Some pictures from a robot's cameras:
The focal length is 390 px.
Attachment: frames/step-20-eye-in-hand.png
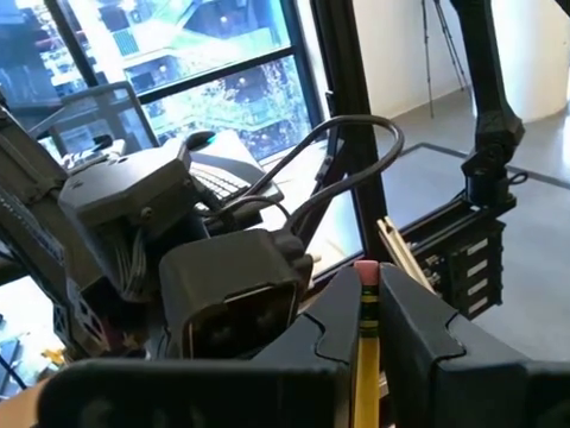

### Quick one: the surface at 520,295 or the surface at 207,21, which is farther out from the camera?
surface at 207,21

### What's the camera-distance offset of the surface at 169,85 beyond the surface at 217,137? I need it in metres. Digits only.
1.61

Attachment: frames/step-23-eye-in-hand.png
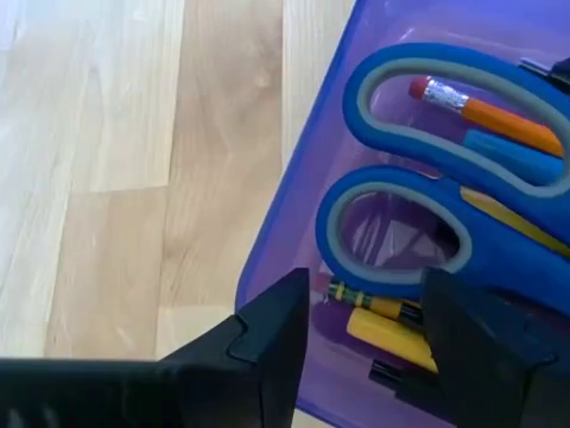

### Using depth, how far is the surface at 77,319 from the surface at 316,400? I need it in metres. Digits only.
0.10

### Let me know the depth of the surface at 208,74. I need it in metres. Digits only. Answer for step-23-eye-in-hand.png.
0.17

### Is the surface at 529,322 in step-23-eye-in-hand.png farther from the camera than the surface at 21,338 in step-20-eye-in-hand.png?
no

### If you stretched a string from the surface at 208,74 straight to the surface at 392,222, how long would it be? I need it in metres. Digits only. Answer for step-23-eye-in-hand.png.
0.10

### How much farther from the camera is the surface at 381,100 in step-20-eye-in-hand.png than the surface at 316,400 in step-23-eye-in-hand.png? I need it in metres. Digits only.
3.04

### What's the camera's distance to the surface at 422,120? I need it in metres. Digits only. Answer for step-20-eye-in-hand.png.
3.09

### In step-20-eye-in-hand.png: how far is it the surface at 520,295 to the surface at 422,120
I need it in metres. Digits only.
2.05

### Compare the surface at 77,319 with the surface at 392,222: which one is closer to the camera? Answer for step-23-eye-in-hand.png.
surface at 392,222

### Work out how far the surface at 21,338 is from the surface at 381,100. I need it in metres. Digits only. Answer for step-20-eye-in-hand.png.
2.87

